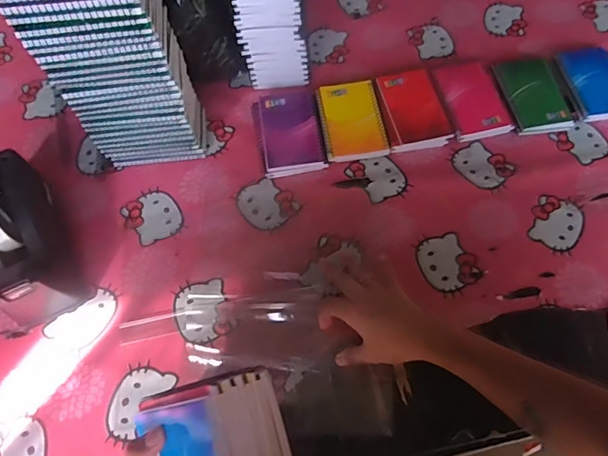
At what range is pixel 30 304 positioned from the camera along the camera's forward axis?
557 mm

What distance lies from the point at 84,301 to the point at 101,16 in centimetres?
34.2

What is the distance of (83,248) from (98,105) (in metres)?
0.186

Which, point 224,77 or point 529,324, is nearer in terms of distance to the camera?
point 529,324

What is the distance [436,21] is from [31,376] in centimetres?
80.7

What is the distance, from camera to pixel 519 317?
0.584m

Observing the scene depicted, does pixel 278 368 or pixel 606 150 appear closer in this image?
pixel 278 368

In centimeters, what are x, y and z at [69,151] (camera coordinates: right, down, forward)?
(-34.5, -11.3, 72.1)

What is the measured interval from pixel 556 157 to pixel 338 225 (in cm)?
35.0

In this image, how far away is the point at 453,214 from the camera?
0.643 m

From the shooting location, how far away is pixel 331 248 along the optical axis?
636 millimetres

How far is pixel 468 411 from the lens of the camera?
53.3 cm

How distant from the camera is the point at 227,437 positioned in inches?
14.64

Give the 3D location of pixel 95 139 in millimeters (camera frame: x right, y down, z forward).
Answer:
(-282, -121, 662)

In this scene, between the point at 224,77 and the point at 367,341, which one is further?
the point at 224,77

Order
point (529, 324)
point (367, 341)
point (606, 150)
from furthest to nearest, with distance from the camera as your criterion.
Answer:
point (606, 150) → point (529, 324) → point (367, 341)

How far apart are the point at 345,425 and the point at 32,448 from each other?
352mm

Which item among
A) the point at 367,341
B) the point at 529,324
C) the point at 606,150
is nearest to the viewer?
the point at 367,341

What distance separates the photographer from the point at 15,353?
599 millimetres

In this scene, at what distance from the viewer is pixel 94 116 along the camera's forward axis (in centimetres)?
62.6

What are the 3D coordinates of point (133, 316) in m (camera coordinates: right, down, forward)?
(-0.213, 0.111, 0.609)

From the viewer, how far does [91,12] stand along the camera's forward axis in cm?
48.9

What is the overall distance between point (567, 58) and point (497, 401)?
1.910 feet
